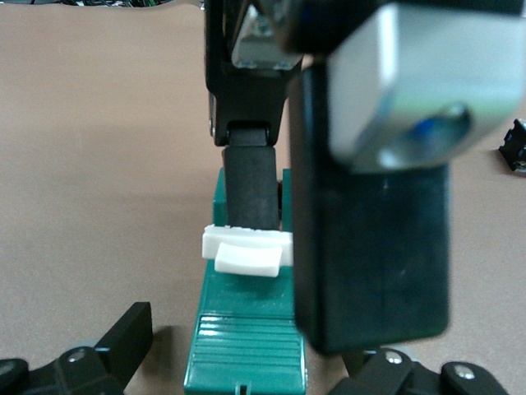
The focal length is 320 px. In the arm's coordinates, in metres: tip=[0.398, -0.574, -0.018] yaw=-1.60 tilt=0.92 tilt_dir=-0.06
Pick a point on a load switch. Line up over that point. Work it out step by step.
Load switch: at (246, 329)
Spot straight below the gripper: (245, 321)
Gap right in the image ≈ 0.002 m
Gap up in the image ≈ -0.023 m
Image right, in the arm's axes = (cos(yaw), sin(yaw)) = (cos(-1.60), sin(-1.60)) = (-0.029, -1.000)
Image up, in the arm's axes = (-sin(yaw), cos(yaw)) = (1.000, -0.029)
Move = gap right * image right + gap up * image up = 0.002 * (-0.029, -1.000) + (-0.023) * (1.000, -0.029) = (-0.023, -0.001) m
New position = tip + move = (0.398, -0.574) + (-0.023, -0.001) = (0.375, -0.575) m
Distance to move = sqrt((-0.023)^2 + (-0.001)^2) = 0.023 m
Lined up to begin with (within 0.02 m)? 0.023 >= 0.02, so no
